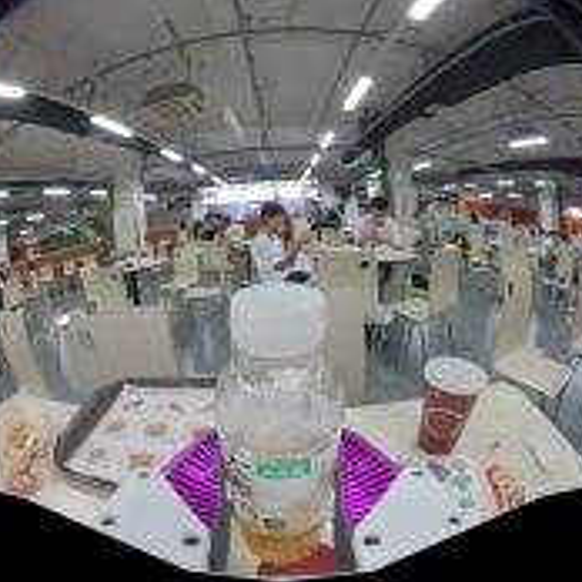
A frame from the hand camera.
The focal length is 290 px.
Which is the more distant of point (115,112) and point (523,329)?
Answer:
point (115,112)
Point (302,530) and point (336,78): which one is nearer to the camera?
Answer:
point (302,530)
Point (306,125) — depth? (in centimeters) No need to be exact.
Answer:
616
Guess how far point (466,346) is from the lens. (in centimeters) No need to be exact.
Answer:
240
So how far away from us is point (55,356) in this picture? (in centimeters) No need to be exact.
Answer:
249
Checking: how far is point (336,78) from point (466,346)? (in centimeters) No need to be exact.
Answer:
456
